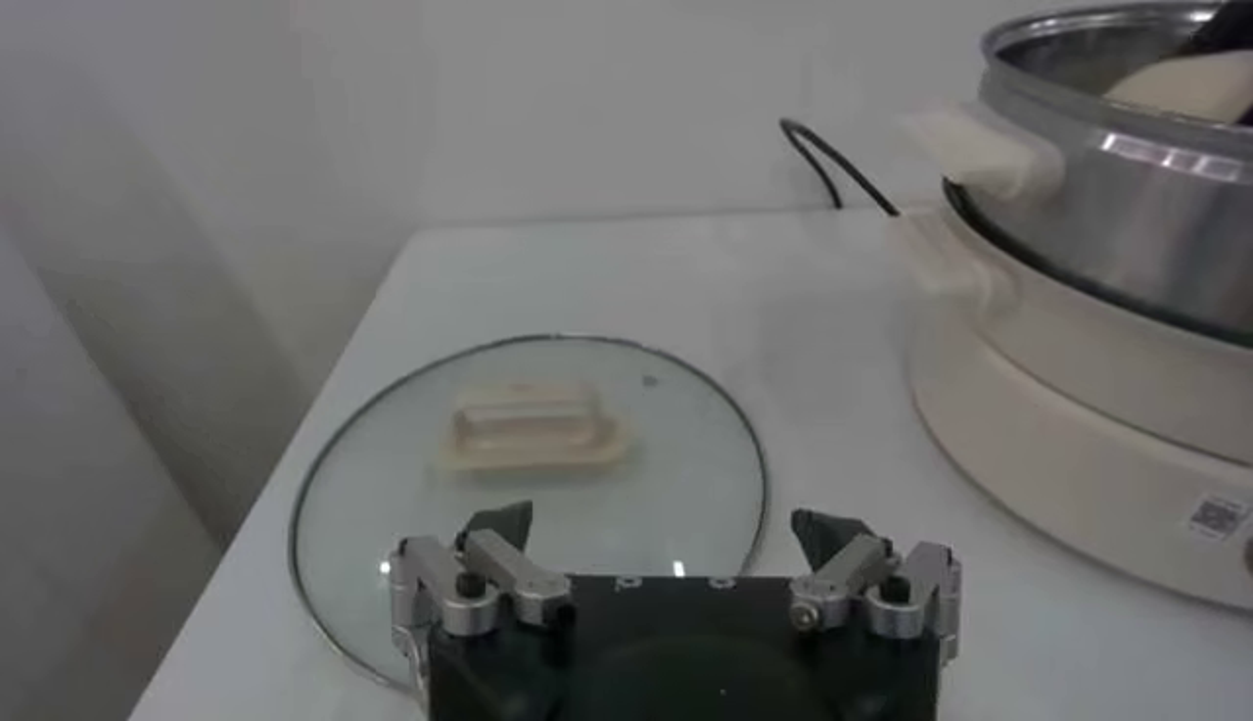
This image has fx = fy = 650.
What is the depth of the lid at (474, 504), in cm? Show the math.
Physical size ~ 28.5 cm
Endpoints: (292, 567), (742, 414)
Size in pixels = sqrt((742 - 292)**2 + (567 - 414)**2) = 475 px
Distance = focal length * physical size / size in pixels = 650 * 28.5 / 475 = 39.0 cm
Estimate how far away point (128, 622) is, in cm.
62.3
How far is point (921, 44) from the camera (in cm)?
60.0
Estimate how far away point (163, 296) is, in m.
0.71
